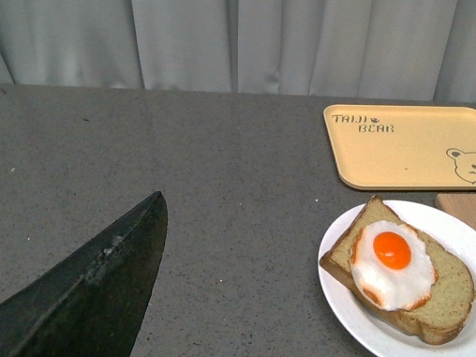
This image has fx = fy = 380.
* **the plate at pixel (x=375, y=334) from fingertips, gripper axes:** 0.070 m to the right, 0.246 m down, 0.121 m forward.
